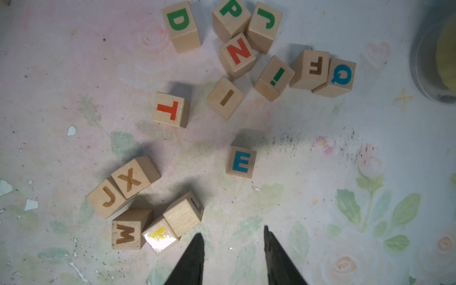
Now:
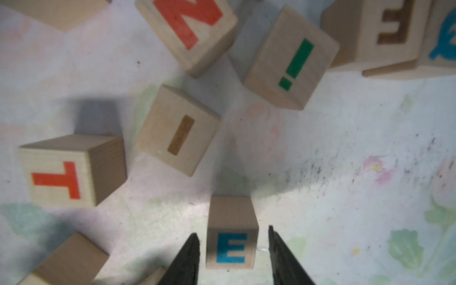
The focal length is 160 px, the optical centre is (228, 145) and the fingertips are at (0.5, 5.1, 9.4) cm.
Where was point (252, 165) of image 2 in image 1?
[254, 130]
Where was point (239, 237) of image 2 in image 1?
[246, 155]
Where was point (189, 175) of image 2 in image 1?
[227, 117]
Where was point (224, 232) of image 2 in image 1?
[239, 150]
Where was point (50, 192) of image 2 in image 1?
[162, 114]
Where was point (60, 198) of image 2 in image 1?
[166, 118]
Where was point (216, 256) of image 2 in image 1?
[232, 165]
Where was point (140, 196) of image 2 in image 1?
[190, 139]
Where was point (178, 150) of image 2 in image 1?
[224, 104]
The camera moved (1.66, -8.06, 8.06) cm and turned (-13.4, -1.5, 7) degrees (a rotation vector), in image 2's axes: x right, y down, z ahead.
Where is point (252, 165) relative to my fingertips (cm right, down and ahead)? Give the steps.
Same point in image 1: (254, 130)
Lens distortion: small
Without the rotation = (254, 130) rotated by (13.4, 1.5, -7) degrees = (255, 87)
Disparity in y = 87 − 165 = -78 px
Pixels from centre = 87 − 145 = -58 px
Depth = (focal length × move down − pixels from centre × move ahead) ÷ disparity = (160 × (-8.06) − (-58) × 8.06) ÷ (-78) = (-1289.6 − (-467.48)) ÷ (-78) = -822.12 ÷ (-78) = 10.5 cm
Right of the camera = (x − centre x) × depth ÷ focal length = (252 − 228) × 10.5 ÷ 160 = 1.6 cm
Down from the camera = (y − centre y) × depth ÷ focal length = (165 − 145) × 10.5 ÷ 160 = 1.3 cm
From the fingertips = (right, down, depth) − fingertips = (1.6, 1.3, 10.5) − (0.5, 5.1, 9.4) = (1.1, -3.8, 1.1) cm
Between the fingers? no
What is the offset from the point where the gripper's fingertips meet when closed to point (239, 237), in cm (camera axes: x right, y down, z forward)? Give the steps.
Same point in image 1: (246, 155)
Lens distortion: small
Without the rotation = (246, 155) rotated by (13.4, 1.5, -7) degrees = (249, 115)
Disparity in y = 115 − 237 = -122 px
Pixels from centre = 115 − 145 = -30 px
Depth = (focal length × move down − pixels from centre × move ahead) ÷ disparity = (160 × (-8.06) − (-30) × 8.06) ÷ (-122) = (-1289.6 − (-241.8)) ÷ (-122) = -1047.8 ÷ (-122) = 8.6 cm
Right of the camera ≈ 0.6 cm
Down from the camera ≈ 4.6 cm
From the fingertips = (right, down, depth) − fingertips = (0.6, 4.6, 8.6) − (0.5, 5.1, 9.4) = (0.1, -0.5, -0.8) cm
Between the fingers? yes
